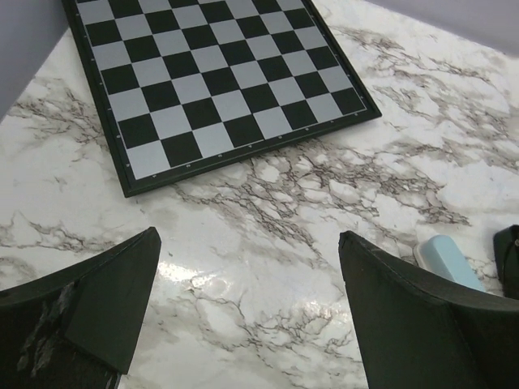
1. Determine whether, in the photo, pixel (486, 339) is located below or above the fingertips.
below
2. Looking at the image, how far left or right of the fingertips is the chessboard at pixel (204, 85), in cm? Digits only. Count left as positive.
6.0
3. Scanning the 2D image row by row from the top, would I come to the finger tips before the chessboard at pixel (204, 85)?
no
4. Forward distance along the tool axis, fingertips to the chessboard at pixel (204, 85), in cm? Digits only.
25.6
